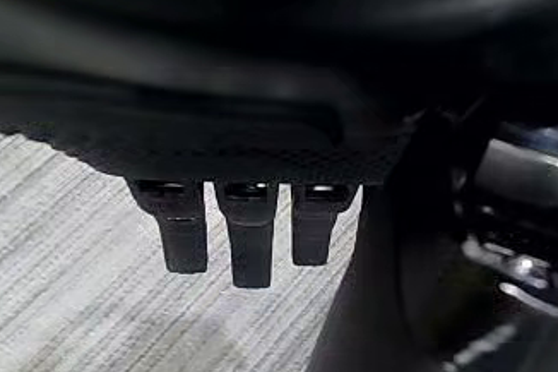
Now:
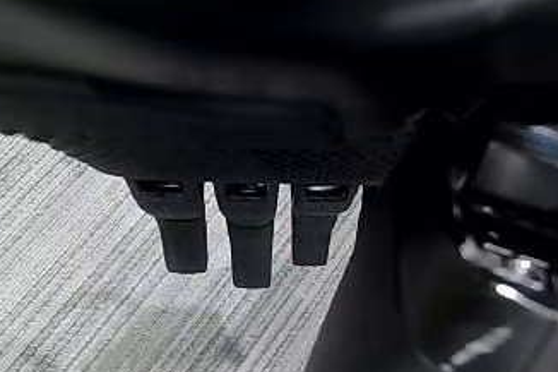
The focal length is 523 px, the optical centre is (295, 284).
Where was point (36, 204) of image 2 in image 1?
[106, 220]
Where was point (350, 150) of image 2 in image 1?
on the gripper
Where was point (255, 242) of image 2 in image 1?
on the gripper
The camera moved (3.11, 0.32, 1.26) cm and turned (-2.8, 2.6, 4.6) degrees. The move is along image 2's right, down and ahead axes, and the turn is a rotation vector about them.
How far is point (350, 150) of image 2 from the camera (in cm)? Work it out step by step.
Match in image 1: it moves with the camera, so can't triangulate
Depth by eye ≈ 7.4 cm
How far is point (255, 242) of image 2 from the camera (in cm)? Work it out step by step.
Match in image 1: it moves with the camera, so can't triangulate
Depth by eye ≈ 19.0 cm
